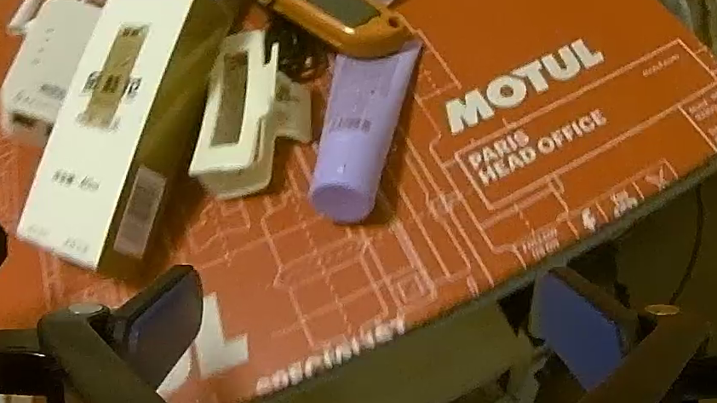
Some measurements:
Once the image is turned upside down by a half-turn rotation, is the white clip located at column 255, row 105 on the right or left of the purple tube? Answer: Right
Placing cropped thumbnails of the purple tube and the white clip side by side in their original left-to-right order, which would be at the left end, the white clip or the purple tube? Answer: The white clip
